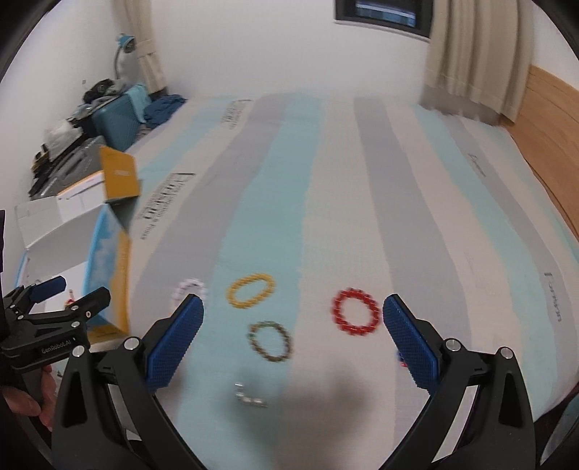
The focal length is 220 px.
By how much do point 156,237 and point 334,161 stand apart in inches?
19.25

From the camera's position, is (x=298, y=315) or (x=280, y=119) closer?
(x=298, y=315)

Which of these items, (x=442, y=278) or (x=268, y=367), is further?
(x=442, y=278)

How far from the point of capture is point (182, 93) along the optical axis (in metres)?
0.978

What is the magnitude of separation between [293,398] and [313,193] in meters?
0.405

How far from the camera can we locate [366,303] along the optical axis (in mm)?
314

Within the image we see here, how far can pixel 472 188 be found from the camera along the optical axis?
51.6cm

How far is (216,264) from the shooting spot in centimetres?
36.7

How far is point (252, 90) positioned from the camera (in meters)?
0.971

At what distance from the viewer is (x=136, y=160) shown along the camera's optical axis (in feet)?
2.193

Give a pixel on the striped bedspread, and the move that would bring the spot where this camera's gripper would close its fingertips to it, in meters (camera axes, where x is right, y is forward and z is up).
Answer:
(326, 188), offset (0.069, 0.376, 0.146)

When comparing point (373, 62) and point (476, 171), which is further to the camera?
point (373, 62)

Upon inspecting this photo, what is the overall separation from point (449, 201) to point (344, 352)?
0.460 metres

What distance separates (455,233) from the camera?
40.3 cm

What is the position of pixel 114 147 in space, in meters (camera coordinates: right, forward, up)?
(-0.866, 0.734, 0.422)

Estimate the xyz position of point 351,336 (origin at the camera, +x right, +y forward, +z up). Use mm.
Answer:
(78, 284, -141)

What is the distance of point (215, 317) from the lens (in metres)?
0.304

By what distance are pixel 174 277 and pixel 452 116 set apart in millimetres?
1332
